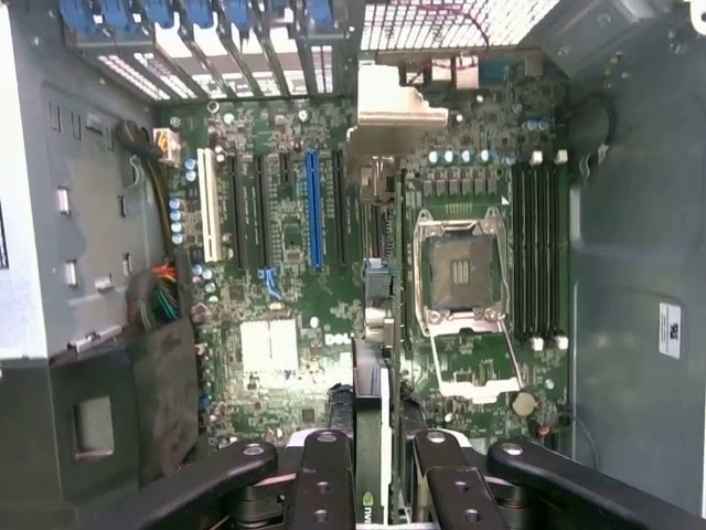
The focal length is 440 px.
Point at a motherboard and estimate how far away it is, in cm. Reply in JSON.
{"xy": [280, 234], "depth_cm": 34.8}
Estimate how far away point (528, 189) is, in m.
0.35
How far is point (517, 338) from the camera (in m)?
0.35
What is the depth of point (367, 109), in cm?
11.6
